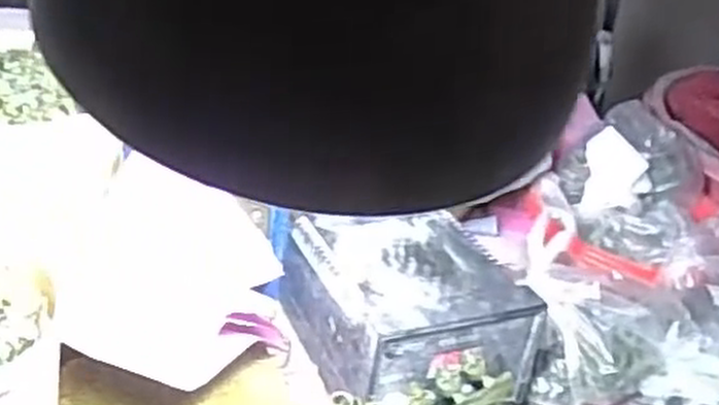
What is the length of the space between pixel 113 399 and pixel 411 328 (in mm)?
176

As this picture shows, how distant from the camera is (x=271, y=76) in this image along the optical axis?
0.200 m

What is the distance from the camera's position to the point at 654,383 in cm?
53.2

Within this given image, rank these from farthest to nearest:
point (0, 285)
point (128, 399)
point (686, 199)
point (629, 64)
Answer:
point (629, 64)
point (686, 199)
point (128, 399)
point (0, 285)

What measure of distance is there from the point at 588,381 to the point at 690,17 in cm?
95.3

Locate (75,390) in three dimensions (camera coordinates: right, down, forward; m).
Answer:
(-0.166, 0.110, 0.465)

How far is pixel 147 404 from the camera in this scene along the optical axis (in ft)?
1.494

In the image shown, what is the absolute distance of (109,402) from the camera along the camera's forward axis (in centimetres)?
46.0

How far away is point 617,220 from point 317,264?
22.8 cm

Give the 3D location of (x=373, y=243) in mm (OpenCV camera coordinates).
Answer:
(8, 27, 538)

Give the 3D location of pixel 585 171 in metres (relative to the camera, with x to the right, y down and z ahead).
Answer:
(0.168, -0.022, 0.650)

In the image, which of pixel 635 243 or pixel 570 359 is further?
pixel 635 243

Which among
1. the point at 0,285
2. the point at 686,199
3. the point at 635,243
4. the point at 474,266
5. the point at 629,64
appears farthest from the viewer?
the point at 629,64

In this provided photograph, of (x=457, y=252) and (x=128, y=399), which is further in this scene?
(x=457, y=252)

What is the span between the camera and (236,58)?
0.199 m

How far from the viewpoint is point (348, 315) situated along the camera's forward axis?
0.484 m

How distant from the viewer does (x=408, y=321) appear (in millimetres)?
470

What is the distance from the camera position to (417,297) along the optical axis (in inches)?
19.46

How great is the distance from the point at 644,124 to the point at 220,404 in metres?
0.397

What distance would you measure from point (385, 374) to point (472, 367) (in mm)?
54

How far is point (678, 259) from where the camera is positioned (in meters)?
0.577

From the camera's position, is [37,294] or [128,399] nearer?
[37,294]

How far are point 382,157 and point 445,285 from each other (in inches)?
12.38
